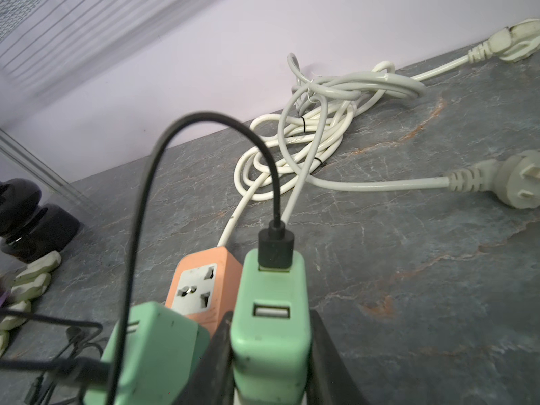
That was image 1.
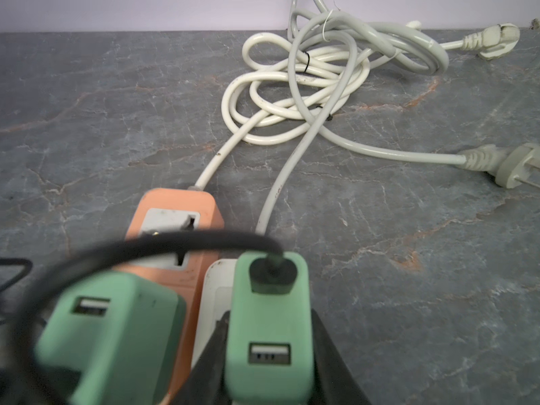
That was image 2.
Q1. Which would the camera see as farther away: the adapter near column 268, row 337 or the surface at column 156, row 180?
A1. The surface at column 156, row 180

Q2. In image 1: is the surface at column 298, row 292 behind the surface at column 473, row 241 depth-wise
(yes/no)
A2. No

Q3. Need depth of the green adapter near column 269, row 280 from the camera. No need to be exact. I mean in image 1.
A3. 8 centimetres

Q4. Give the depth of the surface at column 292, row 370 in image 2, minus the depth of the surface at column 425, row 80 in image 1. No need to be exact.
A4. -21 centimetres

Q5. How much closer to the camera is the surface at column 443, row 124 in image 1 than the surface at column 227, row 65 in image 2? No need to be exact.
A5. 5 centimetres

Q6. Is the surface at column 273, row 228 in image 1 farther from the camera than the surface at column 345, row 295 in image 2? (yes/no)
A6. No

